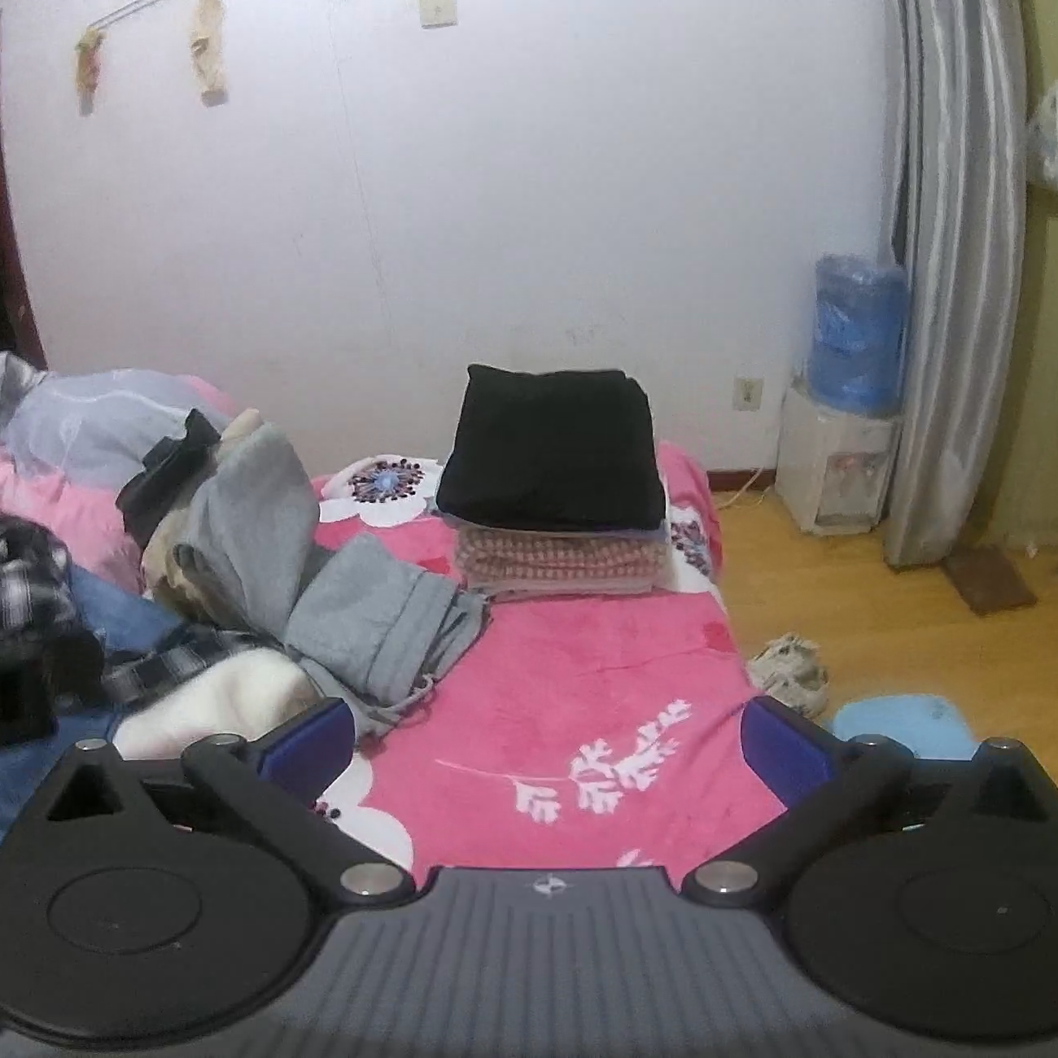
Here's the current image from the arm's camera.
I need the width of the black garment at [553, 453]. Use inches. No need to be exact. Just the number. 10
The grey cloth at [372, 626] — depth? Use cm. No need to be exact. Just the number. 66
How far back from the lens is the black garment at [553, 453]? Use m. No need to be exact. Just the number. 0.70
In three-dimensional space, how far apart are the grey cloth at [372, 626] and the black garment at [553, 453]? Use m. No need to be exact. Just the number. 0.29
